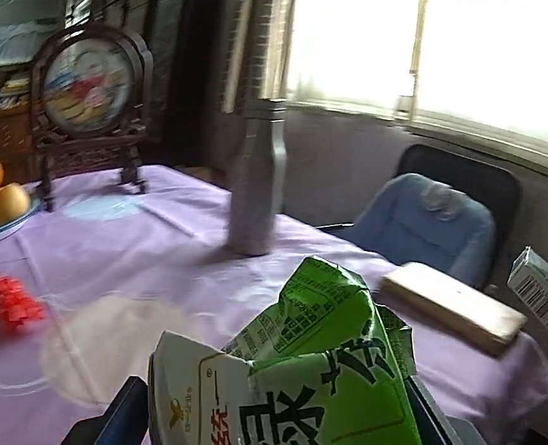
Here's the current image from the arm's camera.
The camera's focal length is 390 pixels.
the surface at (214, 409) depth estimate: 0.085 metres
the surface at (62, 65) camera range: 0.623 metres
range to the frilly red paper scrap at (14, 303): 0.299 metres
